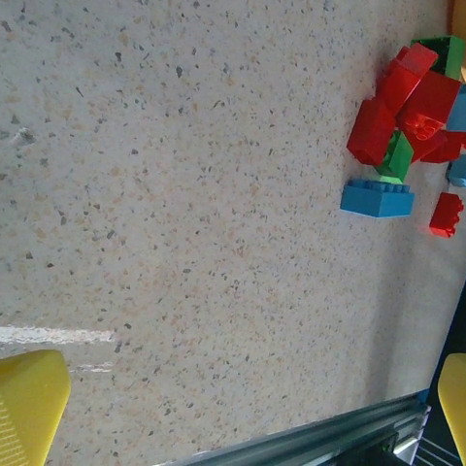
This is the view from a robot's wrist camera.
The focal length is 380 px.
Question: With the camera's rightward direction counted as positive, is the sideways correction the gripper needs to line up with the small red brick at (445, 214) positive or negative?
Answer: Positive

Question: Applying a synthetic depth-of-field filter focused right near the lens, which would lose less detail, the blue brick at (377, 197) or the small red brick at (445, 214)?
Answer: The blue brick

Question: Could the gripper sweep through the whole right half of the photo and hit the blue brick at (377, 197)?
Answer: Yes

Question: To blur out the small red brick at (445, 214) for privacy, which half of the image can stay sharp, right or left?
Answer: Left

